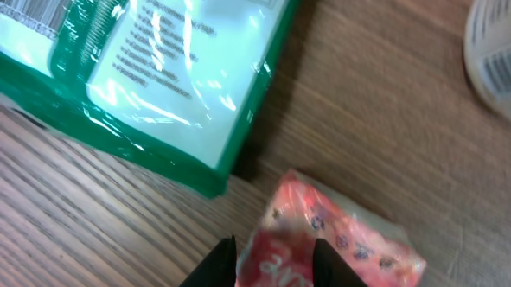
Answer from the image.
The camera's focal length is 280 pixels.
What's the end-effector-frame vertical offset between the gripper's line and the green glove pack, in cm? Tell me briefly.
Target offset 5 centimetres up.
How far is the green glove pack laterally from where the fingertips are, in cm? Tell me briefly.
About 5 centimetres to the left.
how far forward must the claw go to be level with the green glove pack
(in cm) Tell me briefly.
4 centimetres along the approach axis.
